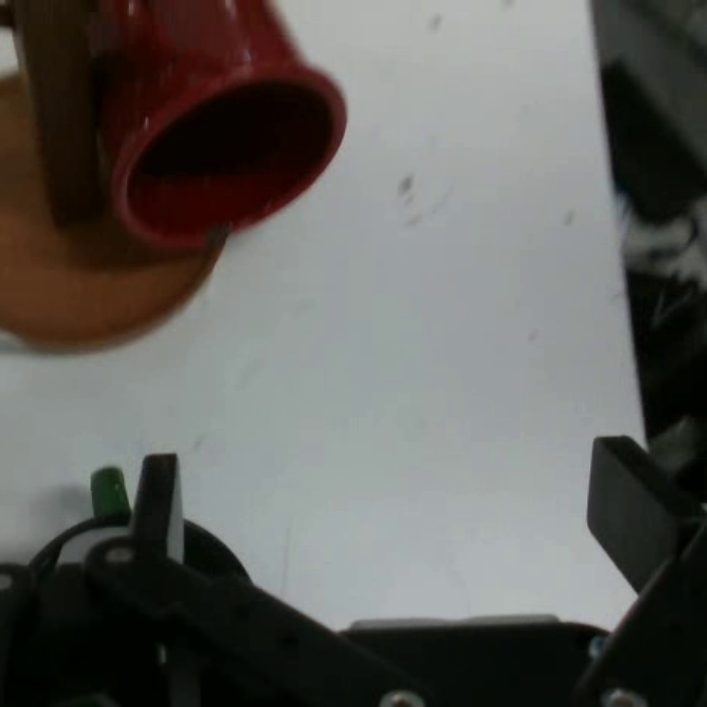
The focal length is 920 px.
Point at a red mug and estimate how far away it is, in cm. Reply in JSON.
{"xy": [220, 126], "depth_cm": 42.1}
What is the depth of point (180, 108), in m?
0.327
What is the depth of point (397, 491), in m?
0.417
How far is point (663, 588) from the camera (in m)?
0.115
